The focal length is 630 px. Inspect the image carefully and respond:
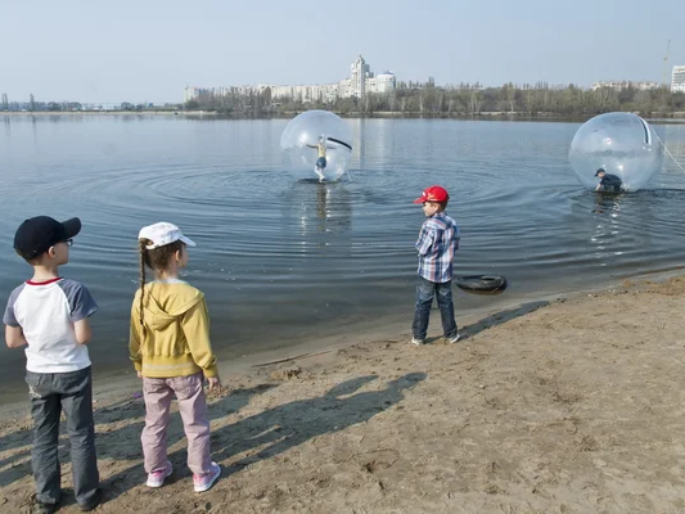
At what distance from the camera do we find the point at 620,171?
19384 mm

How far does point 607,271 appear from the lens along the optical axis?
12068 millimetres

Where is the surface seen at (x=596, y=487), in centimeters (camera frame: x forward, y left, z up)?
(431, -175, -158)

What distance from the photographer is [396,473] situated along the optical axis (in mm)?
4555

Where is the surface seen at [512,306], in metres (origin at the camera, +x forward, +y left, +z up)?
(9.88, -2.67, -0.78)

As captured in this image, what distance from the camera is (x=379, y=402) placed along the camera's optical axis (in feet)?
19.4

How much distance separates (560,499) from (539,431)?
0.98 meters

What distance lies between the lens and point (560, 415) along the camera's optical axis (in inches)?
214

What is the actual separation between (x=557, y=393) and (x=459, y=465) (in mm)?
1750

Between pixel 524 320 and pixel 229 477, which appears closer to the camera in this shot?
pixel 229 477

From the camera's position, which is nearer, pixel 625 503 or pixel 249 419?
pixel 625 503

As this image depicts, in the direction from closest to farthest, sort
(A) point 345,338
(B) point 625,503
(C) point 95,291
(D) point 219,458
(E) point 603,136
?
1. (B) point 625,503
2. (D) point 219,458
3. (A) point 345,338
4. (C) point 95,291
5. (E) point 603,136

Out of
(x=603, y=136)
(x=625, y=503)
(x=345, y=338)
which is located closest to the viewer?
(x=625, y=503)

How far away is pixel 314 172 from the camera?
20936 millimetres

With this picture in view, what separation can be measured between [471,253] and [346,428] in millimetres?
8295

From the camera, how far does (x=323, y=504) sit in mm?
4215

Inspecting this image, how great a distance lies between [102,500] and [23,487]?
27.7 inches

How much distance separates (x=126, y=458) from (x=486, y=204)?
1516 cm

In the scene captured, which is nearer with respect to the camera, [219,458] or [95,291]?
[219,458]

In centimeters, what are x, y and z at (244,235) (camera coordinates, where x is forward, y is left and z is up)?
(1425, 222, 48)

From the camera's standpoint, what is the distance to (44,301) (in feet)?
13.4

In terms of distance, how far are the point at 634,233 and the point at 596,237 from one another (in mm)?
1225

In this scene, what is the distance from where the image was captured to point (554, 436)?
504 centimetres
